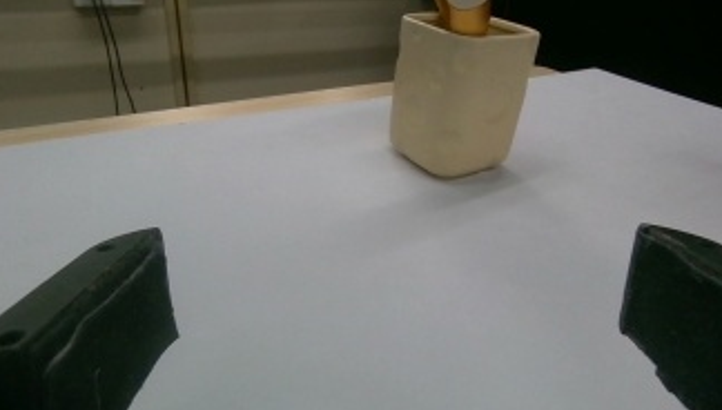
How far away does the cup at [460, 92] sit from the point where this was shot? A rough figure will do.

338 millimetres.

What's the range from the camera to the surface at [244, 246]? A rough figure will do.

283 millimetres.

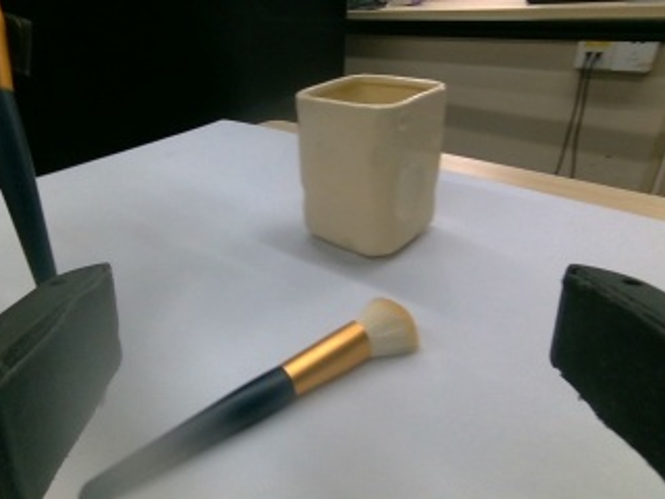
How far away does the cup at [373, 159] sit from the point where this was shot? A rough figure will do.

280 millimetres.

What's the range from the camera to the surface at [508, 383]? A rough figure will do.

230 millimetres.

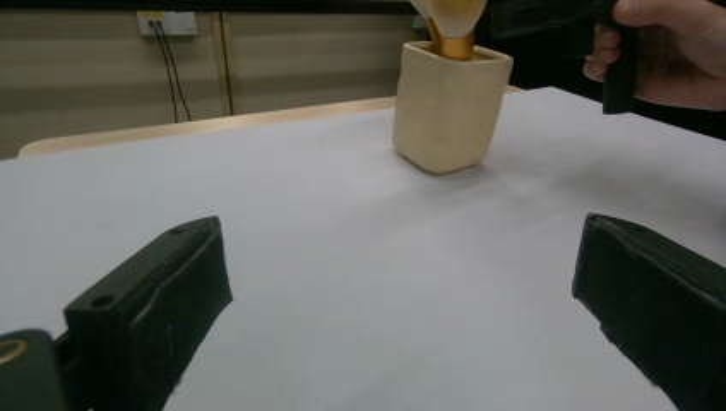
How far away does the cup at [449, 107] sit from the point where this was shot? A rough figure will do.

320 millimetres.

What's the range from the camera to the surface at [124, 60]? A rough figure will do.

1211 millimetres.

